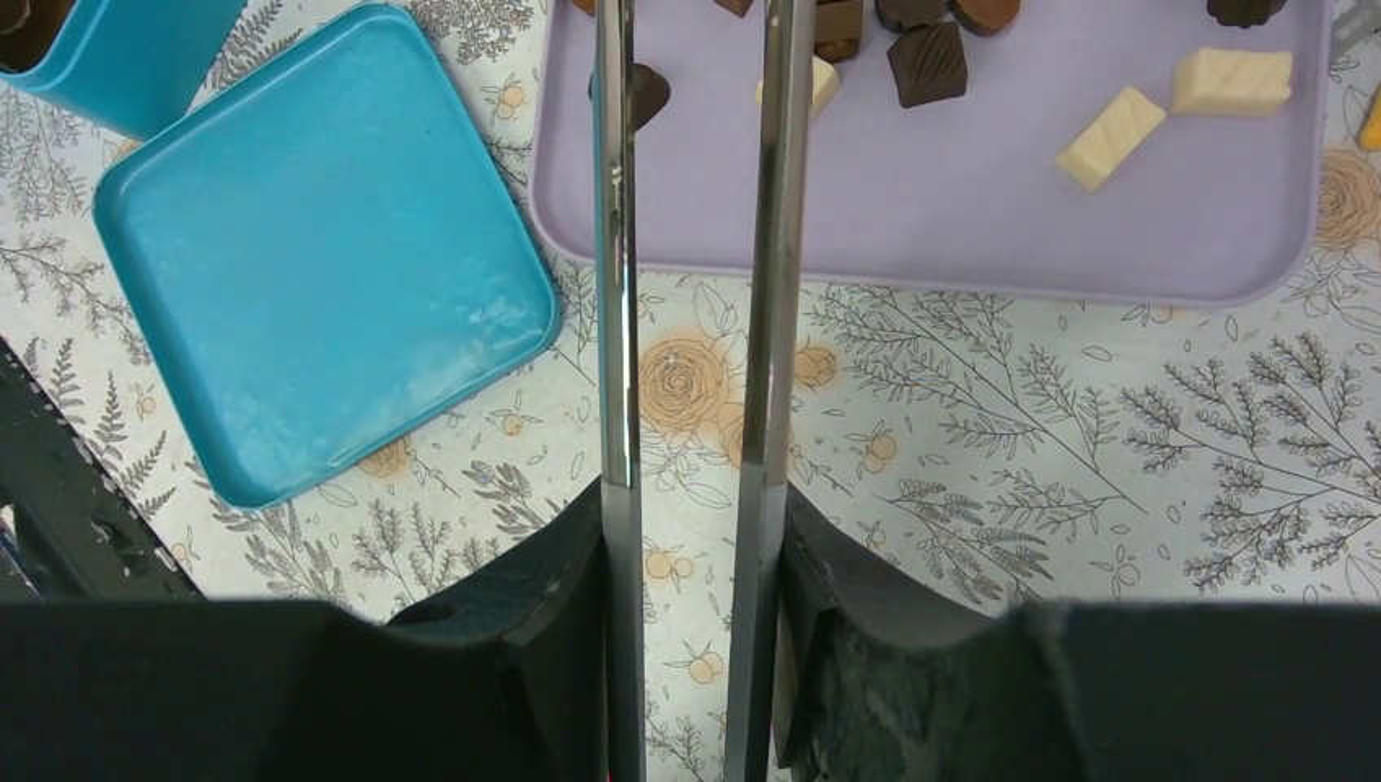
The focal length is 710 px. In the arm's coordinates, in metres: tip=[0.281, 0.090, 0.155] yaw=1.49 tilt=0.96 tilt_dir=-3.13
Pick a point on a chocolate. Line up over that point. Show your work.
Chocolate: at (927, 64)
Going straight down, the gripper lands at: (746, 468)
Error right in the image ~ 0.075 m
Error up in the image ~ 0.159 m
Image right, in the arm's axes = (cos(yaw), sin(yaw)) = (cos(1.49), sin(1.49)) = (0.081, 0.997)
Image up, in the arm's axes = (-sin(yaw), cos(yaw)) = (-0.997, 0.081)
Move = error right * image right + error up * image up = 0.075 * (0.081, 0.997) + 0.159 * (-0.997, 0.081) = (-0.152, 0.088) m
Target = tip + move = (0.281, 0.090) + (-0.152, 0.088) = (0.129, 0.178) m
Length of the move = sqrt((-0.152)**2 + 0.088**2) = 0.176 m
Lined up before moving (within 0.02 m)? 0.176 >= 0.02, so no
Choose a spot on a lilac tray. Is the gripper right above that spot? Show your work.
Lilac tray: at (946, 207)
Going straight down, the gripper lands at: (746, 468)
Error right in the image ~ 0.085 m
Error up in the image ~ 0.105 m
Image right, in the arm's axes = (cos(yaw), sin(yaw)) = (cos(1.49), sin(1.49)) = (0.081, 0.997)
Image up, in the arm's axes = (-sin(yaw), cos(yaw)) = (-0.997, 0.081)
Move = error right * image right + error up * image up = 0.085 * (0.081, 0.997) + 0.105 * (-0.997, 0.081) = (-0.098, 0.093) m
Target = tip + move = (0.281, 0.090) + (-0.098, 0.093) = (0.183, 0.183) m
Length of the move = sqrt((-0.098)**2 + 0.093**2) = 0.135 m
Lined up (within 0.02 m)? 0.135 >= 0.02, so no
